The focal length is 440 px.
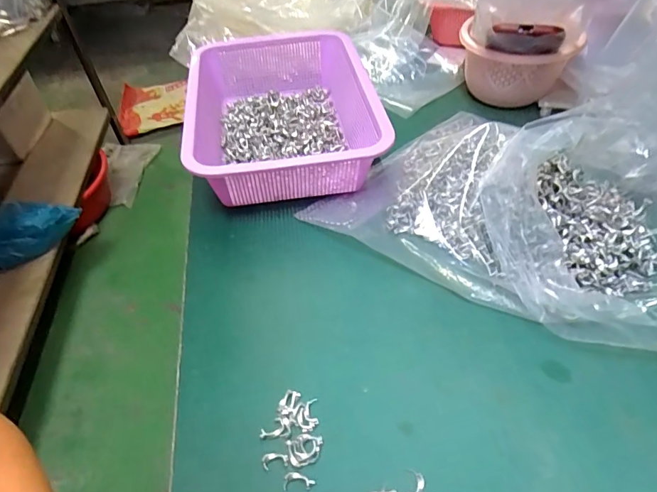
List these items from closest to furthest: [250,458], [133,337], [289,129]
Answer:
1. [250,458]
2. [289,129]
3. [133,337]

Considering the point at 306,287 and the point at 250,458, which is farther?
the point at 306,287

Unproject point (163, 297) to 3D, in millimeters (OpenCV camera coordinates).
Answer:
(-507, 157, 1306)

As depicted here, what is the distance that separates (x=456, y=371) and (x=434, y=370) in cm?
1.8

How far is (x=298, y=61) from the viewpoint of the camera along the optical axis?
0.67 meters

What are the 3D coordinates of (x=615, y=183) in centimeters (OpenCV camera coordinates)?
(29.6, -6.5, 48.3)

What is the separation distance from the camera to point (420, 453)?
1.081 feet

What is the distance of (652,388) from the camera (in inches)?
14.30

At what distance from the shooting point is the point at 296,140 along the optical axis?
54.9 centimetres

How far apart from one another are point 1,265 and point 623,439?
128.5cm

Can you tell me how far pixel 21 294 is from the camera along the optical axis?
1.06 metres

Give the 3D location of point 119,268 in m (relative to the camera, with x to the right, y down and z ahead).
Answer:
(-0.673, 0.071, 1.358)

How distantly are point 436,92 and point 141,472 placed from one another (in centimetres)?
107.5

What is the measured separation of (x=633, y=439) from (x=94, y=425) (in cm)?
112.4

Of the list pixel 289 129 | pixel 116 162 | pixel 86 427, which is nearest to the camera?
pixel 289 129

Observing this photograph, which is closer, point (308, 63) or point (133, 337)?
point (308, 63)

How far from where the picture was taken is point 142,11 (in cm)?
243.1

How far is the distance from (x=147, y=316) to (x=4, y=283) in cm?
37.1

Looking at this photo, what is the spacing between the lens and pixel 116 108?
1.82 metres

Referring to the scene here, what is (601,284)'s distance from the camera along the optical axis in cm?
41.6

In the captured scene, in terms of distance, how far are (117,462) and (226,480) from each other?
3.090 feet

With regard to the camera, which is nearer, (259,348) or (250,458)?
(250,458)

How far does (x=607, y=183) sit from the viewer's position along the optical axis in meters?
0.48
